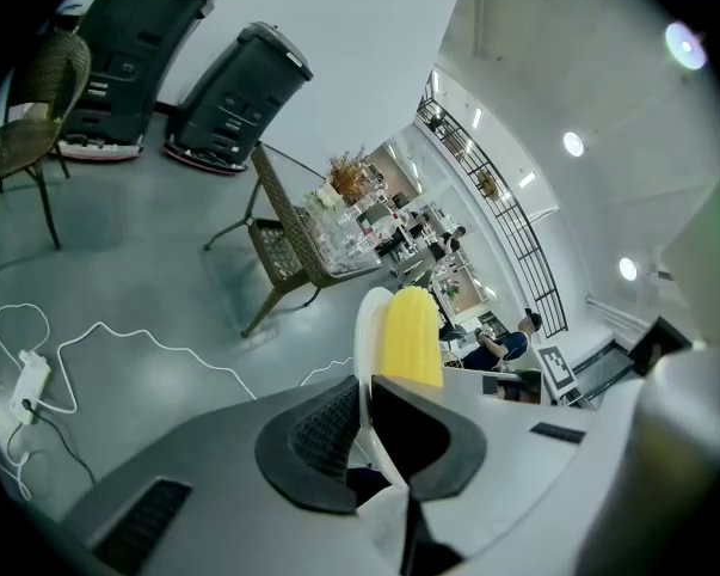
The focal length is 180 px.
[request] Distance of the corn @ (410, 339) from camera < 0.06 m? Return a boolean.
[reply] false
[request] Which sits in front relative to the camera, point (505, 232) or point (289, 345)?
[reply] point (289, 345)
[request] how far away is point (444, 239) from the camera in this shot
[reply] 3.67 m
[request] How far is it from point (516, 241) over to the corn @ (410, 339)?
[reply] 5.78 m
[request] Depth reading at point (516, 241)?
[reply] 3.89 m
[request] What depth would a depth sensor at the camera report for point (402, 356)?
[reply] 0.12 m
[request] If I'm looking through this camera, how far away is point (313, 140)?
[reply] 2.04 m
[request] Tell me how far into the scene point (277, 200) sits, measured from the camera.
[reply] 0.53 m
